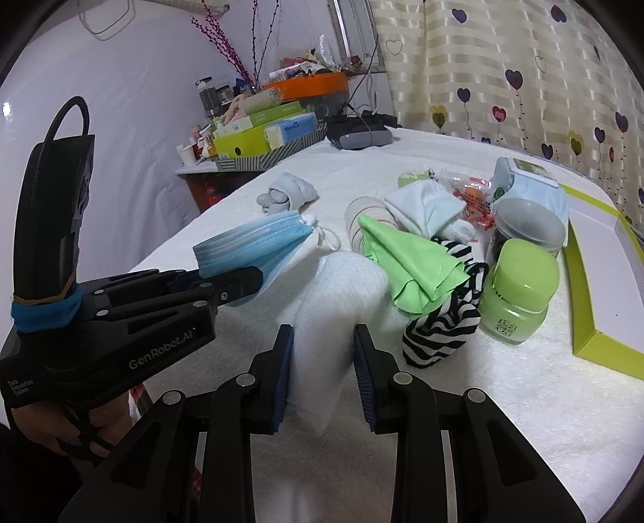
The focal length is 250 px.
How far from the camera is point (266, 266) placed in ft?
0.551

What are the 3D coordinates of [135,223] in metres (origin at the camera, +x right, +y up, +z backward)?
(-0.832, 0.210, -0.876)

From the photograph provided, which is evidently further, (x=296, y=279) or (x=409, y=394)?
(x=296, y=279)

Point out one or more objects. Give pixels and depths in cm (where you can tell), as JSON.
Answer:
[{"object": "yellow-green box", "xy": [596, 290]}, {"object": "white sock", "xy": [423, 209], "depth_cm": 17.0}, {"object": "masks", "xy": [257, 241], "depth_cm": 15.6}, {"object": "green jar", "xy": [519, 294], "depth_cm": 11.1}, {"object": "grey lid", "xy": [527, 225], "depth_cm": 14.1}, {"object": "green cloth", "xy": [407, 266], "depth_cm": 16.0}]

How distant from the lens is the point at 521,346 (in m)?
0.131

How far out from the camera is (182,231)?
14.66 inches

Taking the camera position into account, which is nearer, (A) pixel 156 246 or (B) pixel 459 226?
(B) pixel 459 226

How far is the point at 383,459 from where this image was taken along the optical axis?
107 mm

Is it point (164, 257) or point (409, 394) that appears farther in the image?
point (164, 257)

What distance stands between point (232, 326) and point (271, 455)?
4.55 inches

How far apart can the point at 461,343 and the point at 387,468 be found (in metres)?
0.088

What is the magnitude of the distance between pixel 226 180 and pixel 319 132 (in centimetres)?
59.6

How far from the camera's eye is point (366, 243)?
0.196 m

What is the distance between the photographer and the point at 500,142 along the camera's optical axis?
0.531 m

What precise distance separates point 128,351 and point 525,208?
274mm

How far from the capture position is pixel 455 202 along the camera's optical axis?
6.72 inches

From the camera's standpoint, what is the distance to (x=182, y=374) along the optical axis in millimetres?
172

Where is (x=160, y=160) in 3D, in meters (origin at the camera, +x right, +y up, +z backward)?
(-0.717, 0.490, -0.865)
